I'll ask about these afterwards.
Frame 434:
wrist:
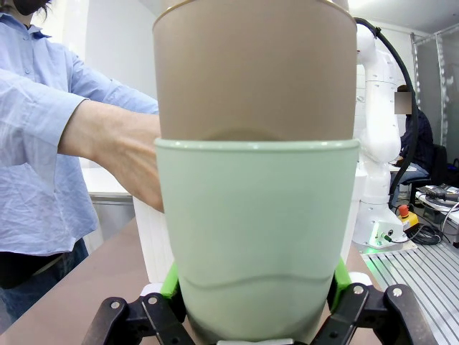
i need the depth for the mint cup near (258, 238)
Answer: Approximately 3.0 inches
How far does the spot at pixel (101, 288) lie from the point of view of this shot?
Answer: Approximately 16.1 inches
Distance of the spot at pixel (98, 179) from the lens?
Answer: Approximately 54.8 inches
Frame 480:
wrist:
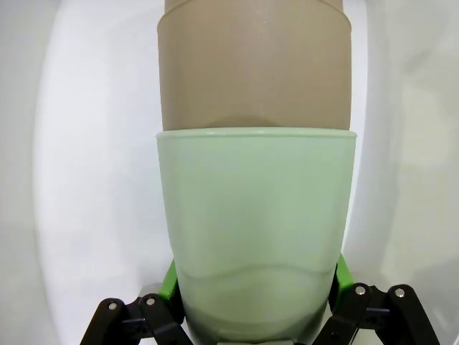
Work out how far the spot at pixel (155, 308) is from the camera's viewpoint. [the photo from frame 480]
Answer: Approximately 3.6 inches
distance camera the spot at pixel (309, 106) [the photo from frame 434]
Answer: Approximately 2.7 inches
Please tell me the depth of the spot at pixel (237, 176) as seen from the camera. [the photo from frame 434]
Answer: Approximately 2.7 inches
